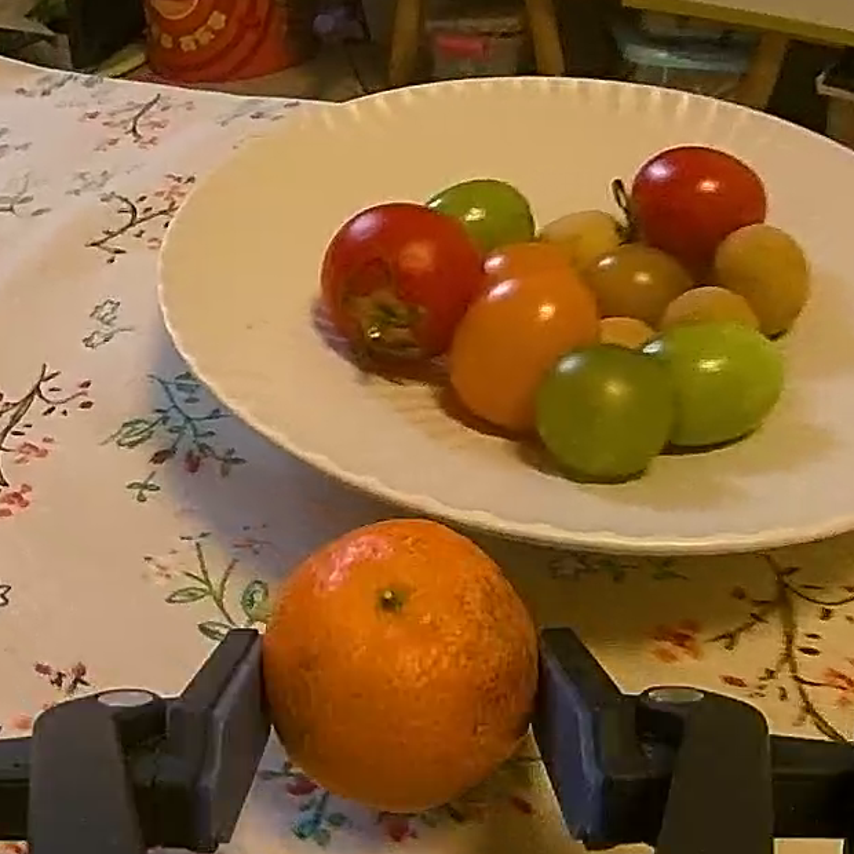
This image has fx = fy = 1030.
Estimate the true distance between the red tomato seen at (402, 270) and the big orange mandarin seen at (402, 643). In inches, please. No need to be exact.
approximately 5 inches
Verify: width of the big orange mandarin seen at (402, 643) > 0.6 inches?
yes
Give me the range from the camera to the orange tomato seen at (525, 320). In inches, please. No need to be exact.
approximately 9 inches
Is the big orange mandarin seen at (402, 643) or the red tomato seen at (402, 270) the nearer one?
the big orange mandarin
